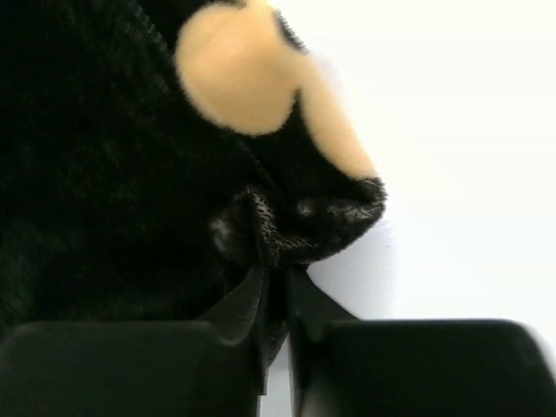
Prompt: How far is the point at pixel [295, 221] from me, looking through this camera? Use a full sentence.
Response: The z-distance from the camera to the point at pixel [295, 221] is 5.1 inches.

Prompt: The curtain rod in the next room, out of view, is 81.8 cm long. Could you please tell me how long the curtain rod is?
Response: 81.8 cm

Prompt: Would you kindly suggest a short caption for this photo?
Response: Gripper pinching a dark fuzzy cloth

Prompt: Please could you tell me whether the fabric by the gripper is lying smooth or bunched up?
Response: It is bunched up where the gripper meets it.

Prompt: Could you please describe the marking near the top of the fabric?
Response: Rounded tan shapes

